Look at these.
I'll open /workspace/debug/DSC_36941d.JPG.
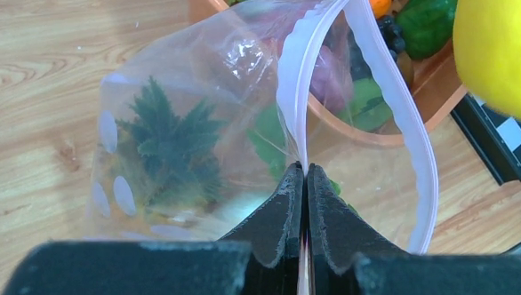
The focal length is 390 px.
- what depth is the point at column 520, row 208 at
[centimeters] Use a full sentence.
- Relative to the camera, the point at column 520, row 208 sits at a depth of 47.9 cm.
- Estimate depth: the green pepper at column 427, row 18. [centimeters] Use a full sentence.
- The green pepper at column 427, row 18 is at a depth of 41.6 cm.
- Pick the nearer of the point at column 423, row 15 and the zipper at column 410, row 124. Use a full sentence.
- Comparing how far the point at column 423, row 15 and the zipper at column 410, row 124 are from the camera, the nearer is the zipper at column 410, row 124.
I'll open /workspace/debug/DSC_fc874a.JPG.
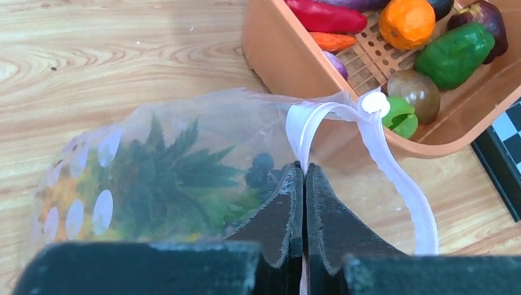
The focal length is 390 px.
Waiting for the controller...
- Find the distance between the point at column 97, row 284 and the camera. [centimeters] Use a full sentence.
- The depth of the point at column 97, row 284 is 3.4 cm.
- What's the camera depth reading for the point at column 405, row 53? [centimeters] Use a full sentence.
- The camera is separated from the point at column 405, row 53 by 49.7 cm.
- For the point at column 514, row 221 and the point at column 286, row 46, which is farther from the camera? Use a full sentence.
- Between the point at column 514, row 221 and the point at column 286, row 46, the one lying at greater depth is the point at column 514, row 221.
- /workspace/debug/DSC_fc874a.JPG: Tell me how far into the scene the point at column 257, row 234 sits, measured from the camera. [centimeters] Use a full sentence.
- Seen from the camera, the point at column 257, row 234 lies at a depth of 8.4 cm.
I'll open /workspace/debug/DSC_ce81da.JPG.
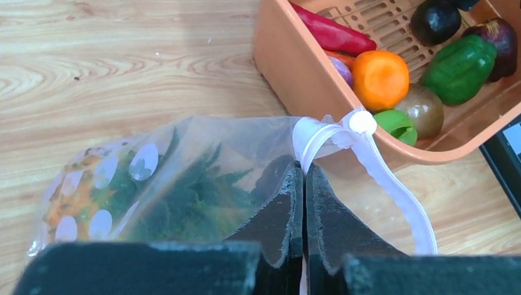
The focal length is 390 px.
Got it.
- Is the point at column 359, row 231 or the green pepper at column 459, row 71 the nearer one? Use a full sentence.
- Comparing the point at column 359, row 231 and the green pepper at column 459, row 71, the smaller distance from the camera belongs to the point at column 359, row 231.
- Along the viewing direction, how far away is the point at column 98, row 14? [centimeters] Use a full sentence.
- The estimated depth of the point at column 98, row 14 from the camera is 46.7 cm.
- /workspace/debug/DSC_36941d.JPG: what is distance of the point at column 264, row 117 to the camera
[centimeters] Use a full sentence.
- Relative to the camera, the point at column 264, row 117 sits at a depth of 15.6 cm.
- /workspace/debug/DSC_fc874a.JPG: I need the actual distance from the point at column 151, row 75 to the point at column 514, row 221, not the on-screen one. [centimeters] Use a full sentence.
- As the crow flies, the point at column 151, row 75 to the point at column 514, row 221 is 50.4 cm.
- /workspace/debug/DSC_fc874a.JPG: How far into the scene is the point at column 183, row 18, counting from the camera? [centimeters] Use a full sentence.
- As far as I can tell, the point at column 183, row 18 is 47.4 cm from the camera.
